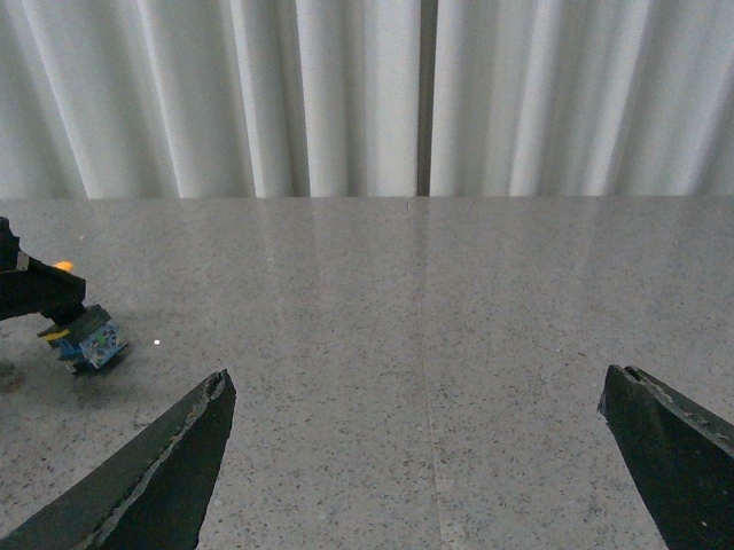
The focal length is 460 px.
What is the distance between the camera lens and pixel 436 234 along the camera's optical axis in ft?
1.826

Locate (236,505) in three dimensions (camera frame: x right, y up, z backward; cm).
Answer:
(-7.2, -12.5, -25.1)

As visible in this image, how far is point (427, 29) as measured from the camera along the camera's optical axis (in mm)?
580

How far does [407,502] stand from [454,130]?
1.683 ft

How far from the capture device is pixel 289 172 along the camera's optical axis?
2.287ft

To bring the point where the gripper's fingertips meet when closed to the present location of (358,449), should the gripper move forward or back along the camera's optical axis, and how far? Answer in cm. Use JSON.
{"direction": "forward", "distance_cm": 18.2}

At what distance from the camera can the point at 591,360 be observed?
1.157 ft

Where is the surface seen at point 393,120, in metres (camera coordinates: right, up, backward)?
(0.036, 0.221, -0.630)

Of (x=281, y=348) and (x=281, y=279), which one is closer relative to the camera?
(x=281, y=348)

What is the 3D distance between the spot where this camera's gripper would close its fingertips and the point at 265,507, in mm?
193

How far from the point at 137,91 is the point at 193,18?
0.137 m

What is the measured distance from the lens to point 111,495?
6.4cm

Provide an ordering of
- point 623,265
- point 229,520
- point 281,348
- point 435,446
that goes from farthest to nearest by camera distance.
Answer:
point 623,265
point 281,348
point 435,446
point 229,520

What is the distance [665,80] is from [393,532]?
67.2 cm

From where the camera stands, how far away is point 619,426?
9.5 cm

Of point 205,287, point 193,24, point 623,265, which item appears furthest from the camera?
point 193,24

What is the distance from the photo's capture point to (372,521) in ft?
0.796

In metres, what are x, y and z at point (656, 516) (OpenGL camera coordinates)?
(0.055, -0.045, -0.085)

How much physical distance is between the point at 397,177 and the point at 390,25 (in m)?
0.197

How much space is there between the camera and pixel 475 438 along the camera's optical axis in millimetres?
289

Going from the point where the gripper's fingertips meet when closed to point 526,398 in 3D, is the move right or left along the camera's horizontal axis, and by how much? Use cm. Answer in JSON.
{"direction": "right", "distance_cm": 10.4}

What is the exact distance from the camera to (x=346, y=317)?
405mm

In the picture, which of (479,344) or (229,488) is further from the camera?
(479,344)

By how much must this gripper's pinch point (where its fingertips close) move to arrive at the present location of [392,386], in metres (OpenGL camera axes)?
(0.010, -0.054, -0.229)

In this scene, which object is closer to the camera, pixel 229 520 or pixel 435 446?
pixel 229 520

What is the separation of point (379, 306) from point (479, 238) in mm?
190

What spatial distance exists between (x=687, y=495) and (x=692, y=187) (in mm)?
751
